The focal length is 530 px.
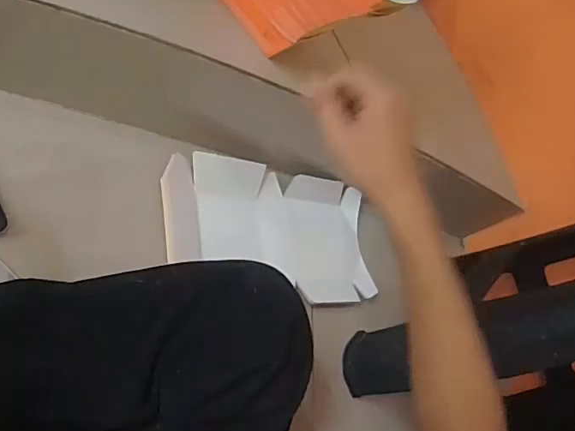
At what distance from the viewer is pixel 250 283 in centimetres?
42.4

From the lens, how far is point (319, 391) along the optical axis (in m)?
0.633

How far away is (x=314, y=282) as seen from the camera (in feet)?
2.212

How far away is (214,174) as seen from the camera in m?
0.619

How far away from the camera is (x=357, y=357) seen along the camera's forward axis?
68.3 centimetres

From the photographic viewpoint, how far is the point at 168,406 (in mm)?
407

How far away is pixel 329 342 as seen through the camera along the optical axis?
665mm
